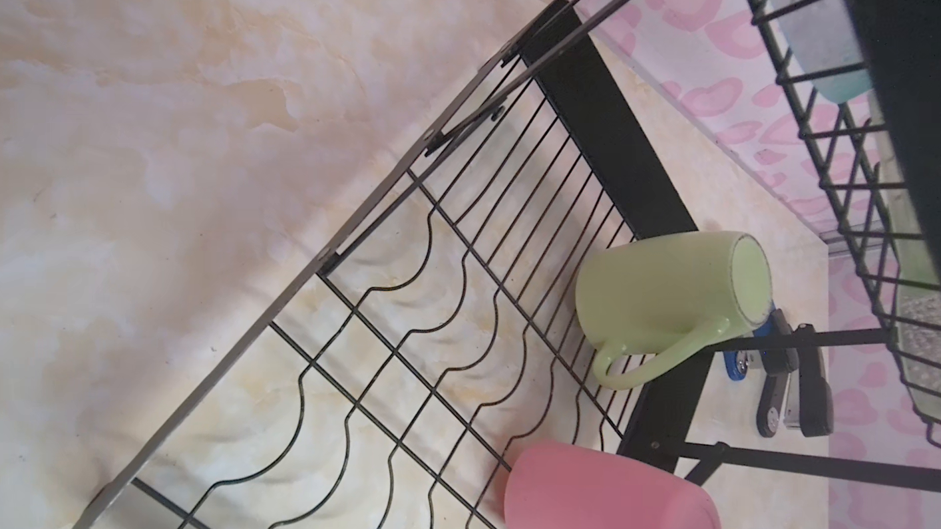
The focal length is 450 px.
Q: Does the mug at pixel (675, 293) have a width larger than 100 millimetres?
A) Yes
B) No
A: B
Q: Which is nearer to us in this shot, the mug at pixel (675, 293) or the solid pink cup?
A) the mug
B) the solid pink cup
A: B
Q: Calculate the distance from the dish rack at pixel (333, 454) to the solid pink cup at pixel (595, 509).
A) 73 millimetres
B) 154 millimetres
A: B
